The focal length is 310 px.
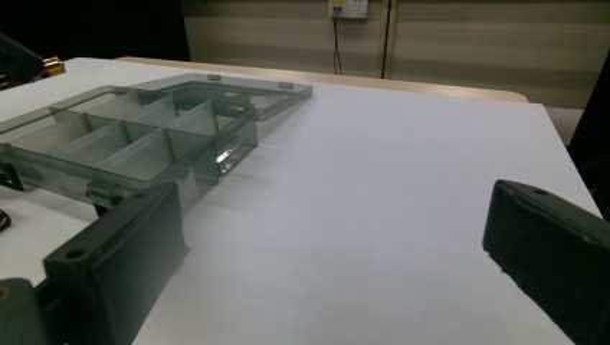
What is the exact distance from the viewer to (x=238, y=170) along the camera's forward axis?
0.884 ft

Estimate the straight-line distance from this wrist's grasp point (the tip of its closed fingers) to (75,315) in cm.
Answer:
7.8

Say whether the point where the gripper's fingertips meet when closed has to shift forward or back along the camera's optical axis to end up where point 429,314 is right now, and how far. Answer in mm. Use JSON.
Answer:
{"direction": "forward", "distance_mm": 44}

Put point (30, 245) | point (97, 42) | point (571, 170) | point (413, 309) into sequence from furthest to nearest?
point (97, 42) > point (571, 170) > point (30, 245) > point (413, 309)

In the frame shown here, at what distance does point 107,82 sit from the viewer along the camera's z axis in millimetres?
487

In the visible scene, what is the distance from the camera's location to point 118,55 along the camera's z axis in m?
1.11

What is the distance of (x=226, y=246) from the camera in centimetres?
19.9

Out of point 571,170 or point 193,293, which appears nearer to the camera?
point 193,293

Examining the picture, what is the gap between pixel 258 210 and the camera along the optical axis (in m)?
0.23

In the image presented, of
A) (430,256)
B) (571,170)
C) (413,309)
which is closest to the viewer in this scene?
(413,309)

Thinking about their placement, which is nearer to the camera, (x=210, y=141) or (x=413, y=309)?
(x=413, y=309)

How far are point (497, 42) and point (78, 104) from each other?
152.4 cm

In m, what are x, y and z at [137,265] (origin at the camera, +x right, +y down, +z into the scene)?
(-0.036, 0.020, 0.067)

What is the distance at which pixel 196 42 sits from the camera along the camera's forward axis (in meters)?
1.70

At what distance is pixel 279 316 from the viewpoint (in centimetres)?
15.9

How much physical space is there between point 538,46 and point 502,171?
1408 millimetres

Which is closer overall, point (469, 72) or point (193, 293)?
point (193, 293)

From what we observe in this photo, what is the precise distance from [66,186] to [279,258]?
17.1 centimetres

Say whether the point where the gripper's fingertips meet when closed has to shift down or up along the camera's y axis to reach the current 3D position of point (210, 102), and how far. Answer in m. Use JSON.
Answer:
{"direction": "up", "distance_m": 0.072}

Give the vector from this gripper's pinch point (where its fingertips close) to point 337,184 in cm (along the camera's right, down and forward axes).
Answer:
(1.7, 0.3, 13.5)

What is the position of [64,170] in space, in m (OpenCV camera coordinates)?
(-0.163, -0.001, 0.210)

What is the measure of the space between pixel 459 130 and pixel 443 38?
127.2cm

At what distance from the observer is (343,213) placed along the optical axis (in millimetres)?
220

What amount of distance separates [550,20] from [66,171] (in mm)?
1637

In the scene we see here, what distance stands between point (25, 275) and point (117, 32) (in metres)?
1.17

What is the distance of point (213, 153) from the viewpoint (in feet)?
0.76

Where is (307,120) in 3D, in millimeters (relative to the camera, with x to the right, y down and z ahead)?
(3, -57, 346)
